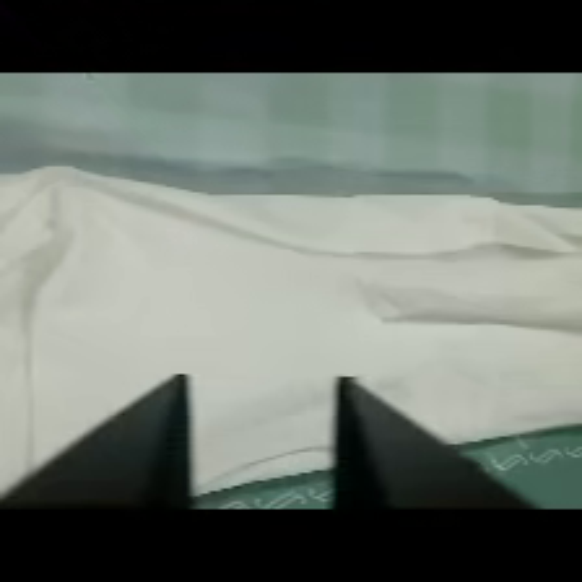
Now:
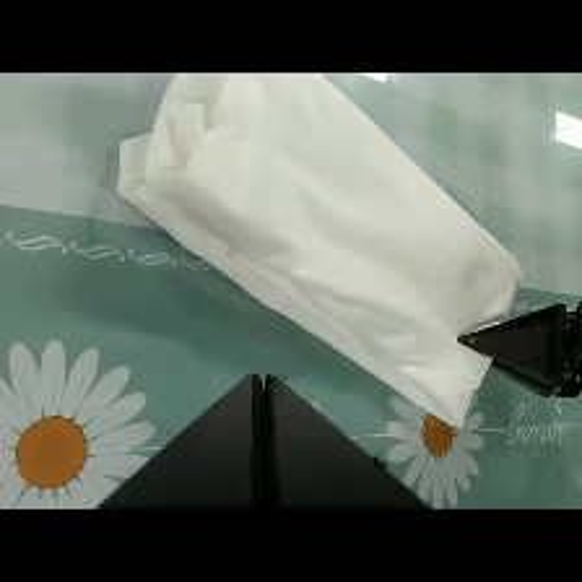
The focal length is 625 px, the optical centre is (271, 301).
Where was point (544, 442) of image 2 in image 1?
out of view
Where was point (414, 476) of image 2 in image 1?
out of view
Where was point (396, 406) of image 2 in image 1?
out of view
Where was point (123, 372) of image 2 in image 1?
out of view
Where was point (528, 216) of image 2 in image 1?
out of view
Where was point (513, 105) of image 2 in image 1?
out of view
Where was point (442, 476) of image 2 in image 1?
out of view
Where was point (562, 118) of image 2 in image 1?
out of view
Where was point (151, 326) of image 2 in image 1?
out of view
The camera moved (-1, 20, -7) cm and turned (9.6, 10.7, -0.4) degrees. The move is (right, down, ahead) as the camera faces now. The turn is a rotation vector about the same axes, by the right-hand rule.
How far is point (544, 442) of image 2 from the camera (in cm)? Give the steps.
Same point in image 1: out of view, so can't triangulate
Depth by eye ≈ 59.4 cm
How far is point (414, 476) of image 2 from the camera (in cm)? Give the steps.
Same point in image 1: out of view, so can't triangulate
Depth by eye ≈ 48.9 cm
